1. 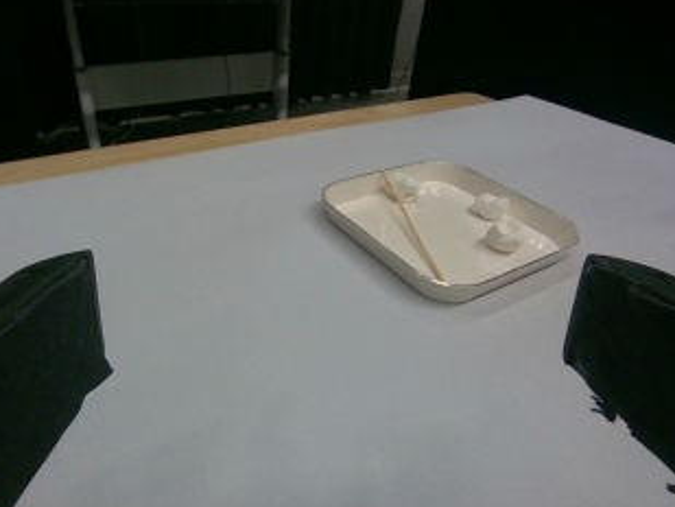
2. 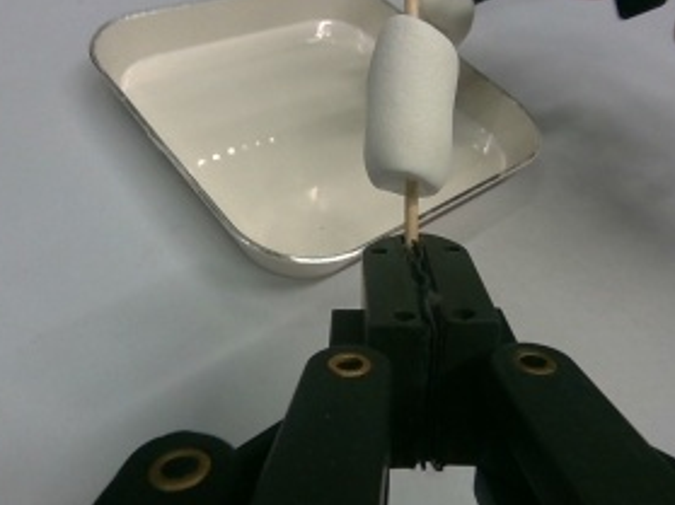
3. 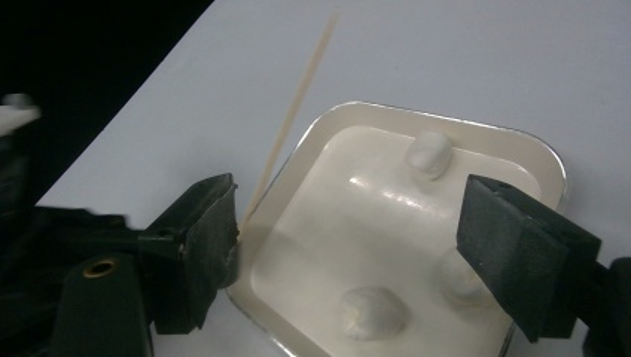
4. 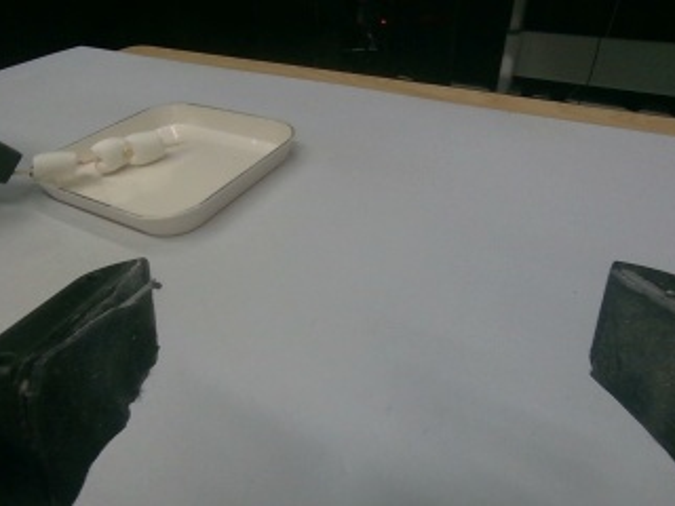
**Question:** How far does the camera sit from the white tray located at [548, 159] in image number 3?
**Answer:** 15.1 cm.

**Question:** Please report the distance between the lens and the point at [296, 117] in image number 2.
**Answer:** 23.2 cm.

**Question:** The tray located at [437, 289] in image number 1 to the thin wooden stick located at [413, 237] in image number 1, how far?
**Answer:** 7.7 cm.

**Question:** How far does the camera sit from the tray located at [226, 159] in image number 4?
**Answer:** 35.2 cm.

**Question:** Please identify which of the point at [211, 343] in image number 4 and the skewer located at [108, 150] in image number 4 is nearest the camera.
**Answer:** The point at [211, 343] in image number 4.

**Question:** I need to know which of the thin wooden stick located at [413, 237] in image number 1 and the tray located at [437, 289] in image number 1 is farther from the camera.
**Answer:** The thin wooden stick.

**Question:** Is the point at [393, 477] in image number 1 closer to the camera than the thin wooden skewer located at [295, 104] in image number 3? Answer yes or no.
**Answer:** Yes.

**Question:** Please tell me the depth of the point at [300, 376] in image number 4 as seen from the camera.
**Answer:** 19.4 cm.

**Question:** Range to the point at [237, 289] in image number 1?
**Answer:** 29.4 cm.

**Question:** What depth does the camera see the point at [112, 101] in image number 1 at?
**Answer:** 159.8 cm.

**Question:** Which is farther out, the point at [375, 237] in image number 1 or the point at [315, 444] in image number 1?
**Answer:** The point at [375, 237] in image number 1.

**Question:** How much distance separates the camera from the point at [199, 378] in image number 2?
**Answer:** 15.4 cm.

